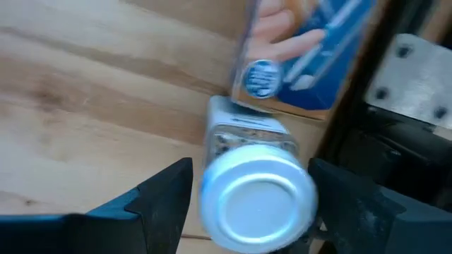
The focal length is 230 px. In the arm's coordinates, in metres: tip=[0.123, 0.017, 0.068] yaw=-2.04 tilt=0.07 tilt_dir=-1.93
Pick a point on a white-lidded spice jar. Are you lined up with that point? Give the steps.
White-lidded spice jar: pixel (254, 176)
Going straight down, the gripper lands at: (252, 166)
Error right in the picture ≈ -0.003 m
Error up in the picture ≈ 0.008 m, after correcting for the viewing angle (in raw pixels, the point is below the landing spot)
Picture right, in the arm's axes = (cos(yaw), sin(yaw)) = (cos(-2.04), sin(-2.04)) = (-0.452, -0.892)
Picture up, in the arm's axes = (-sin(yaw), cos(yaw)) = (0.892, -0.452)
Move = error right × picture right + error up × picture up = -0.003 × (-0.452, -0.892) + 0.008 × (0.892, -0.452) = (0.008, -0.001) m
Goal = tip + move = (0.123, 0.017) + (0.008, -0.001) = (0.131, 0.016) m
Length of the move = √(0.008² + (-0.001)²) = 0.008 m
Lined up (within 0.02 m)? 0.008 < 0.02, so yes
